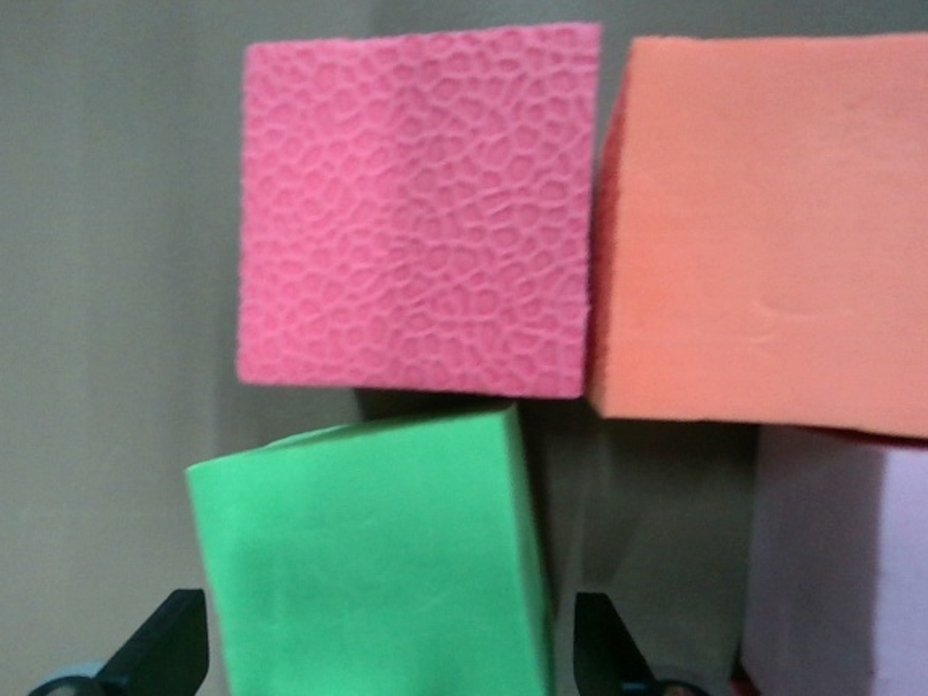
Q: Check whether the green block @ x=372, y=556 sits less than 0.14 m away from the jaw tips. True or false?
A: True
